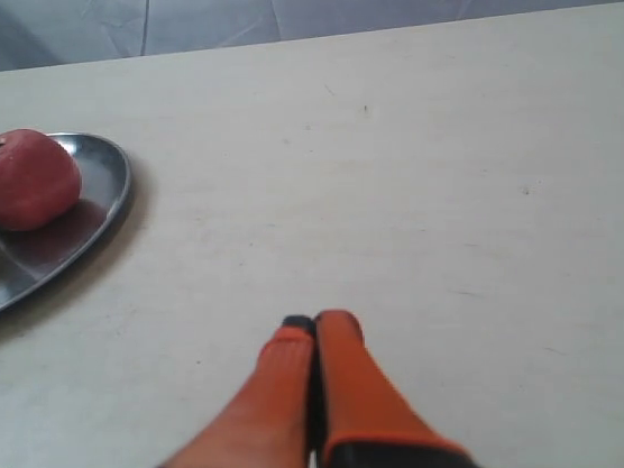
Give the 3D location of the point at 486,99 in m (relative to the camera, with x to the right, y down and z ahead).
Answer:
(0.158, -0.122, 0.498)

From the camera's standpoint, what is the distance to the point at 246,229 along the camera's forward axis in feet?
1.383

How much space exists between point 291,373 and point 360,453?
0.078 feet

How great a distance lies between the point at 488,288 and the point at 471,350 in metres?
0.046

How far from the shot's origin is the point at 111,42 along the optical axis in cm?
90.0

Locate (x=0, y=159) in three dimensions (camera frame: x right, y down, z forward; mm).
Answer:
(-239, -57, 430)

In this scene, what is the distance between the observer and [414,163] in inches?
17.53

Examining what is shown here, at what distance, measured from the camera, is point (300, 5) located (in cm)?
79.2

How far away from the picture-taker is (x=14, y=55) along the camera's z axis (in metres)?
0.958

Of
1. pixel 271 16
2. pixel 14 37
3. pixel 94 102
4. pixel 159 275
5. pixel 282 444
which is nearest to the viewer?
pixel 282 444

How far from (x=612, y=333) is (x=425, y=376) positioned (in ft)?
0.336

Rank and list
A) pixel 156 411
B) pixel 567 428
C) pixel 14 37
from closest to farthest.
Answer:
1. pixel 567 428
2. pixel 156 411
3. pixel 14 37

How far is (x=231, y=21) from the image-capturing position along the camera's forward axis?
83.1 centimetres

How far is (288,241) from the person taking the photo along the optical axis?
0.402 m

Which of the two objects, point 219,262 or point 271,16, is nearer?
point 219,262

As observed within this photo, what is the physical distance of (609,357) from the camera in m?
0.291

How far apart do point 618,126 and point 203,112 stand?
0.388 metres

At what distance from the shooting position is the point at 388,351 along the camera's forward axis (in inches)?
12.49

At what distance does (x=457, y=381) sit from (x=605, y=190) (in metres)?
0.187

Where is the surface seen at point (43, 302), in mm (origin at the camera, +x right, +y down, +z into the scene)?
(-192, 49, 403)

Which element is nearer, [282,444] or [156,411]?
[282,444]

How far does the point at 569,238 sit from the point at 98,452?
0.306 meters

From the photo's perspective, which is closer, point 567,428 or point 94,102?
point 567,428
